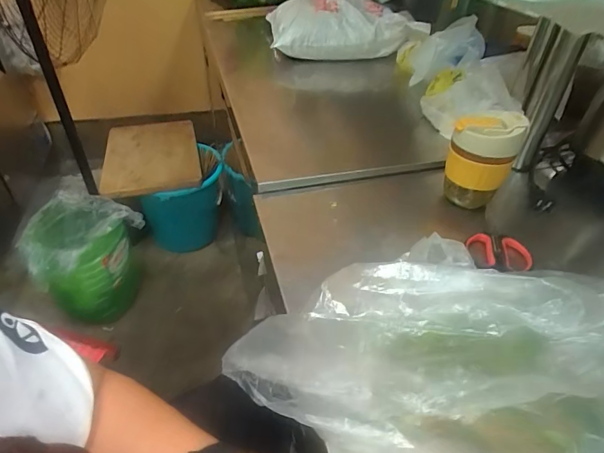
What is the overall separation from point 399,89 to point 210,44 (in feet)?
3.478

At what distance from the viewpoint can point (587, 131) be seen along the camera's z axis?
61.7 centimetres

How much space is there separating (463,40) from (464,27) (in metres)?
0.031

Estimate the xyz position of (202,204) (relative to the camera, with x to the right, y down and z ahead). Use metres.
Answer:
(-0.437, -0.093, 1.710)

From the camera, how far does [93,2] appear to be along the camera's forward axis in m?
1.296

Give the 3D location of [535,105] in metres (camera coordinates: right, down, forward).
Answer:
(0.365, -0.189, 0.634)

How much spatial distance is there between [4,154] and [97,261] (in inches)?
40.76

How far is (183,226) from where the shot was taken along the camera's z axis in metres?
1.754

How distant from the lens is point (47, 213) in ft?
4.107

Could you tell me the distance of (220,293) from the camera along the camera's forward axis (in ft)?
4.828

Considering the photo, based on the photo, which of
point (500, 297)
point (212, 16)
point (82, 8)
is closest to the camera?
point (500, 297)

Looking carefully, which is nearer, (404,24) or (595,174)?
(595,174)

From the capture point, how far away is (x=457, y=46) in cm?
88.8

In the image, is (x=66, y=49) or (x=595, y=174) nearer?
(x=595, y=174)

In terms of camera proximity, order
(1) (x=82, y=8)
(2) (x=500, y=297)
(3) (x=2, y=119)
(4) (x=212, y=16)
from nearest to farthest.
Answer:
(2) (x=500, y=297)
(1) (x=82, y=8)
(4) (x=212, y=16)
(3) (x=2, y=119)

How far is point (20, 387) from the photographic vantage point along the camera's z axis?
224 mm

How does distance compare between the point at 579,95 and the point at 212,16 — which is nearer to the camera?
the point at 579,95

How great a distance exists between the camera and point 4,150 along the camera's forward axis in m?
1.773

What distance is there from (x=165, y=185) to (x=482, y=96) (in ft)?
3.696

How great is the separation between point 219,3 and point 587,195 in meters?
1.783

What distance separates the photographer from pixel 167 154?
5.211 ft

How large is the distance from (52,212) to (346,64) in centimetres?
102.5

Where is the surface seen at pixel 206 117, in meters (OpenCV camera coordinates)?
(-0.537, -0.607, 2.189)
